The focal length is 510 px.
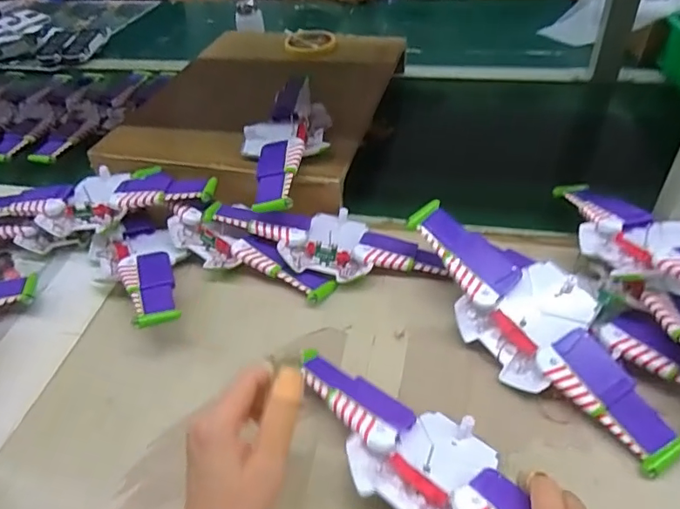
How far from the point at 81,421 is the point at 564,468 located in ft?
1.345

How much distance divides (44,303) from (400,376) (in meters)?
0.405

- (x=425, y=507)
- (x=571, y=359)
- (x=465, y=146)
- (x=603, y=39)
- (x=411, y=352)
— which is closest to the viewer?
(x=425, y=507)

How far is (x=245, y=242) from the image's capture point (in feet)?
1.894

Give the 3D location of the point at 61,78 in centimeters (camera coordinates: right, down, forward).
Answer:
(-54.8, -34.6, 101.1)

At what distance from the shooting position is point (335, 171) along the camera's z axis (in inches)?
24.45

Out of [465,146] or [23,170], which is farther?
[465,146]

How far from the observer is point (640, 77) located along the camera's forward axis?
2.869ft

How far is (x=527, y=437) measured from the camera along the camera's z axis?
16.72 inches

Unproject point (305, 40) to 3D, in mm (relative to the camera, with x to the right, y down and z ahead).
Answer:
(-62, -386, 927)

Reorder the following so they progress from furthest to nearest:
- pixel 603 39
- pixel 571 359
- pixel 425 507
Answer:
pixel 603 39
pixel 571 359
pixel 425 507

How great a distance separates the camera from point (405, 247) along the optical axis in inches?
22.46

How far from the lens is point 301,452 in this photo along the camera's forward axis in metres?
0.421

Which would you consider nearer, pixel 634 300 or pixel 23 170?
pixel 634 300

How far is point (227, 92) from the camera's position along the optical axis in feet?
2.827

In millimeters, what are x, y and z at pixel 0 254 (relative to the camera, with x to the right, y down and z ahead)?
(-421, 1, 637)

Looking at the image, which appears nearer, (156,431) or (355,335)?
(156,431)

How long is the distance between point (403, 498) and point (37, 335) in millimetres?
411

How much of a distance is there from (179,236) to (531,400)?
0.411m

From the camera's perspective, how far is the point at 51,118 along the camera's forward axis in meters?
0.864

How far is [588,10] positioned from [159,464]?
1116 mm

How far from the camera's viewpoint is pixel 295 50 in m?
0.907

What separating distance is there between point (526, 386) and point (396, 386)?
0.371 ft
